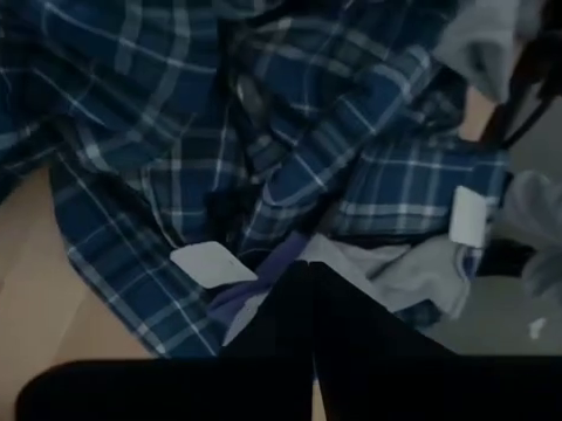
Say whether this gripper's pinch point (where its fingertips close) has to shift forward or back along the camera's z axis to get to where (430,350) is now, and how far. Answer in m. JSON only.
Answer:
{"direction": "back", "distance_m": 0.050}

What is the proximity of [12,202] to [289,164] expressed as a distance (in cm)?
16.1

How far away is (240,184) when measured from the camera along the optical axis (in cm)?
21.6

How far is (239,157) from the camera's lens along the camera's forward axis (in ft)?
0.70

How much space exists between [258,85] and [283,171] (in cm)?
4.6

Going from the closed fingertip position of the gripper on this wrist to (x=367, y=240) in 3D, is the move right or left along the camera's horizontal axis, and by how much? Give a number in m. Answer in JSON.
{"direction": "right", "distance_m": 0.040}

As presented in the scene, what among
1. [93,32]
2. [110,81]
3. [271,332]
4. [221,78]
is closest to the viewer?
[271,332]

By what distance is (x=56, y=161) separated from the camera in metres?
0.21

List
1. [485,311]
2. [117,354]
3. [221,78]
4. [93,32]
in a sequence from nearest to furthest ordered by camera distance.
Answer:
[93,32] → [221,78] → [117,354] → [485,311]

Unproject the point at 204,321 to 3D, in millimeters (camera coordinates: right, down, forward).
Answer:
(-49, 71, 242)

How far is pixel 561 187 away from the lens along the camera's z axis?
0.92m

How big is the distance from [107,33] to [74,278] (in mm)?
152

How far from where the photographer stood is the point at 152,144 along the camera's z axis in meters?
0.18

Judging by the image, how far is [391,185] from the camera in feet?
0.70

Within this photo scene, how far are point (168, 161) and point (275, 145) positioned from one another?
0.207 feet

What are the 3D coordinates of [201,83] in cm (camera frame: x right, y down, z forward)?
(-3.4, -5.4, 16.2)

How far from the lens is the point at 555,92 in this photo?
0.27 meters

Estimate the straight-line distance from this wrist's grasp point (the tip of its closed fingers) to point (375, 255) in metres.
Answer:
0.11

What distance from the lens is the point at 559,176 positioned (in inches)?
53.76

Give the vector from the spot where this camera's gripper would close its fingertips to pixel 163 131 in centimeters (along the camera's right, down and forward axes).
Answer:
(-6.5, -5.7, 6.9)

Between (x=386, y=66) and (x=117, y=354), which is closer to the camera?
(x=386, y=66)

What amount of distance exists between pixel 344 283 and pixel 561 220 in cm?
102.3

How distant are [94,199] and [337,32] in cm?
16.3

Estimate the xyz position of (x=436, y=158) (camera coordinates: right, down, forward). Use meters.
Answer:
(0.094, -0.032, 0.230)

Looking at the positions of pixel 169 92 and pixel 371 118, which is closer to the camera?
pixel 169 92

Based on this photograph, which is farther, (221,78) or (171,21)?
(221,78)

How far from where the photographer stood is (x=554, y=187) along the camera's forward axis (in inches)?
36.82
